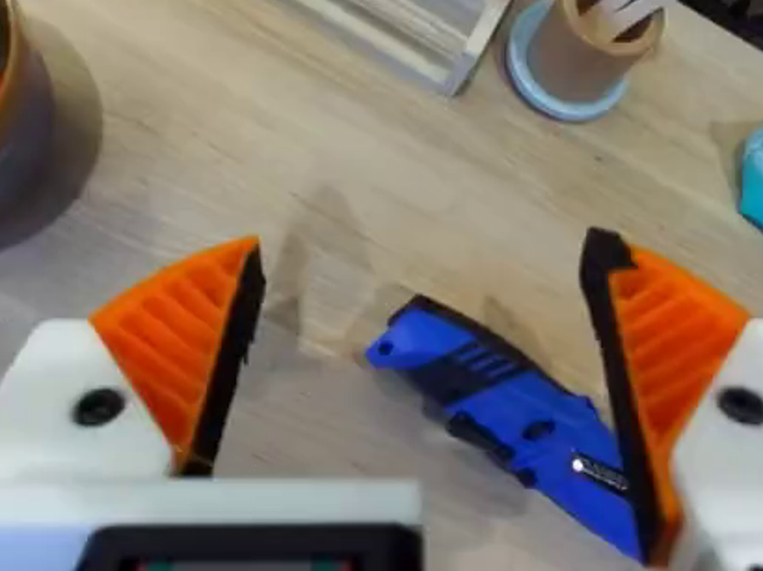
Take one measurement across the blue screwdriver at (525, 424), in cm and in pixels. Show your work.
Physical size: about 4.9 cm
Opposite edges: (498, 464), (555, 381)
Size in the image = sqrt((555 - 498)^2 + (464 - 381)^2) = 101 px
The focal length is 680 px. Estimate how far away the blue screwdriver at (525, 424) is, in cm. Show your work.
Depth = focal length * physical size / size in the image = 680 * 4.9 / 101 = 33.0 cm
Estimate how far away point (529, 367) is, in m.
0.34
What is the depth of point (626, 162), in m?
0.42
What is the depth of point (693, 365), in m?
0.14
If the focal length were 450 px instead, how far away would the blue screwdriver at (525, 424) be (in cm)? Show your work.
Depth = focal length * physical size / size in the image = 450 * 4.9 / 101 = 21.8 cm
